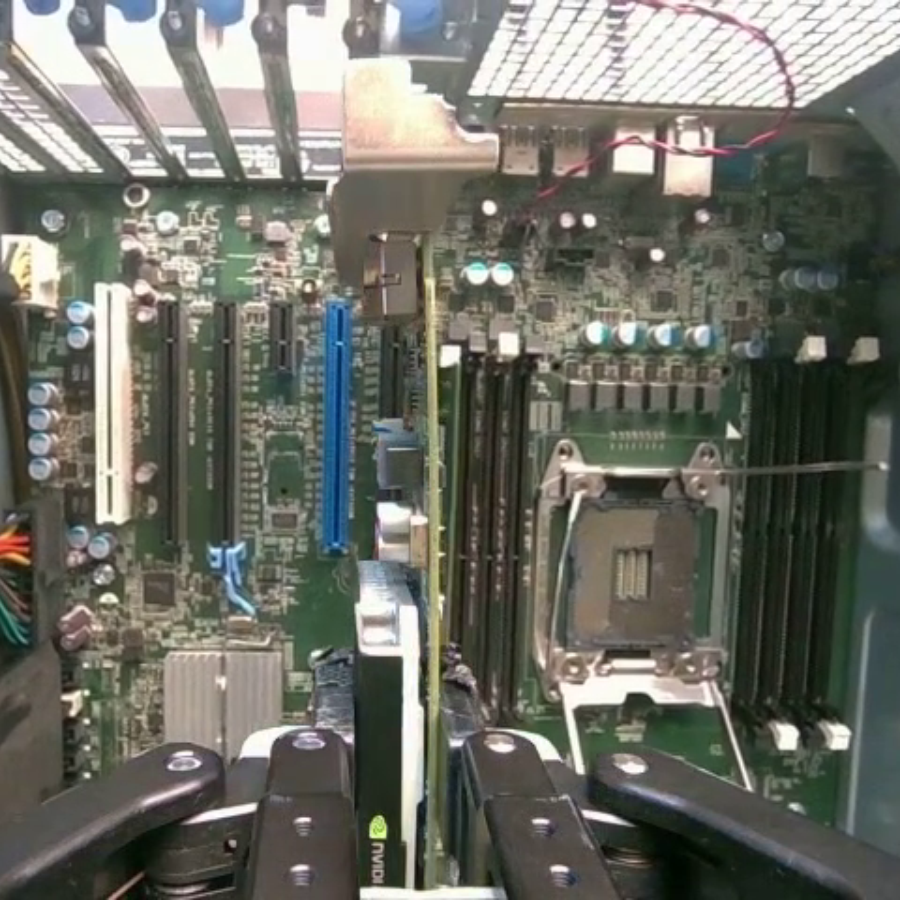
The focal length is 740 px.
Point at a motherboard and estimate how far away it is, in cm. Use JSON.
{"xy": [224, 432], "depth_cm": 27.7}
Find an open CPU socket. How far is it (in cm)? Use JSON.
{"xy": [638, 563], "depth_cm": 28.7}
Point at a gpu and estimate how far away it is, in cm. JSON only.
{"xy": [392, 694], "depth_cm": 12.2}
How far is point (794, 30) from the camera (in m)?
0.19
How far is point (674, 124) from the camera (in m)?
0.25
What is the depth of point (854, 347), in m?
0.27
